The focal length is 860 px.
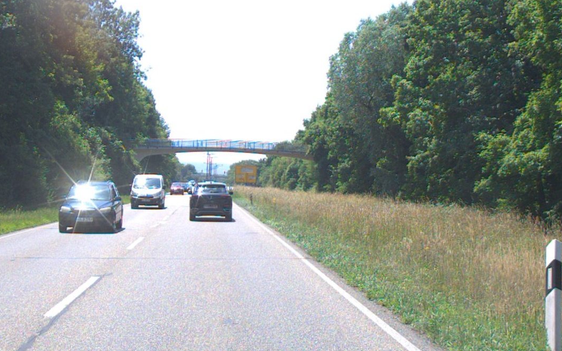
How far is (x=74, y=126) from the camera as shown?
2845 inches

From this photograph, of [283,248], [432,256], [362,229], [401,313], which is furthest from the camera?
[362,229]

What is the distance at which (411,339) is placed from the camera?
8.67 meters

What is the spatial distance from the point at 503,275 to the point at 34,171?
137 feet

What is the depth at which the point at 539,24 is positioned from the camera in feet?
114

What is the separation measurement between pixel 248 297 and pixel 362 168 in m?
68.0

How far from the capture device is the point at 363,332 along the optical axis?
9.14 m

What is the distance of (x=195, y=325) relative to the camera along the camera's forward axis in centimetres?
929

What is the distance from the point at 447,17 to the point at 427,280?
36.3 m

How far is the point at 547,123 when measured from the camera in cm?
3276

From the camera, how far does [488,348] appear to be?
754 cm

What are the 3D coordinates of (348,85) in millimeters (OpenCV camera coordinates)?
(5152, -6561, 65860)

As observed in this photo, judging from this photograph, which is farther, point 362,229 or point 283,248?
point 362,229

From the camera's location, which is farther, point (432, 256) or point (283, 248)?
point (283, 248)

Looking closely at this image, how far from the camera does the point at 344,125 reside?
69.6 metres

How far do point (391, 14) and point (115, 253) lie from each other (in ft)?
179

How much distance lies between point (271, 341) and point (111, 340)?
5.16ft

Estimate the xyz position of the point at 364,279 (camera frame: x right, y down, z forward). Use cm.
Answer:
(127, 152, 1319)

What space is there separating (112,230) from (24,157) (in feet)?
90.9

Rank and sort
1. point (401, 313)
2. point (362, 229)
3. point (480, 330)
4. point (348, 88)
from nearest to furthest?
point (480, 330)
point (401, 313)
point (362, 229)
point (348, 88)

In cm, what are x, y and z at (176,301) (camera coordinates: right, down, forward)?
(-135, 156, 1102)

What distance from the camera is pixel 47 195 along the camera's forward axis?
50412mm

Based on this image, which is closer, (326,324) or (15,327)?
(15,327)
